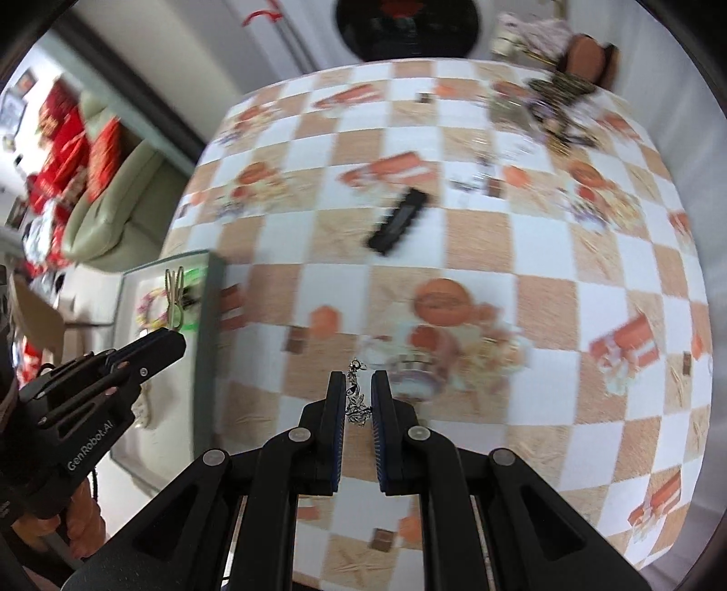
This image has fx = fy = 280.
From this vantage point, how far off is the spot at pixel <404, 239>?
25.1 cm
Work out how far the spot at pixel <374, 534> is from the camera's viewpoint.
18.9 cm
I'd like the distance from the camera to the spot at pixel <210, 219>.
33.5 cm
Camera-to-spot at pixel <424, 103> range?
28.9 cm
Out of the spot at pixel <135, 362> and the spot at pixel <506, 447>, which is closer in?
the spot at pixel <135, 362>
